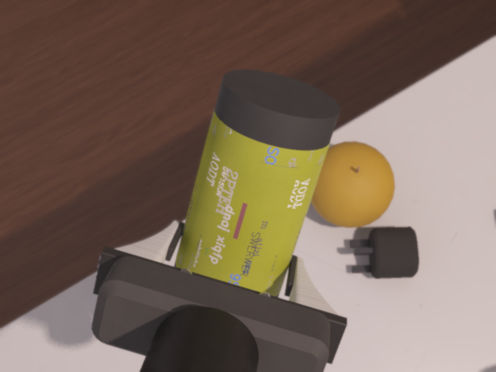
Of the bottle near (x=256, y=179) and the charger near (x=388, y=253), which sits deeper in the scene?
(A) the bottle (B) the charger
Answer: (B)
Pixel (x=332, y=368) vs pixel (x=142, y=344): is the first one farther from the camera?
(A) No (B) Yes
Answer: (B)
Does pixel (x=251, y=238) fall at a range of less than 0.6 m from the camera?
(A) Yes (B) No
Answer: (A)
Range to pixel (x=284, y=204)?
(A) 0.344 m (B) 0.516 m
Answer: (A)
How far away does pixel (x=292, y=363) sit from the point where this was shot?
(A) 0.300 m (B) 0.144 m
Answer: (A)
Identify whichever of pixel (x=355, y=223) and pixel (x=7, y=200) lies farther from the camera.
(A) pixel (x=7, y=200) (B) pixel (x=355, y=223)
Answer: (A)
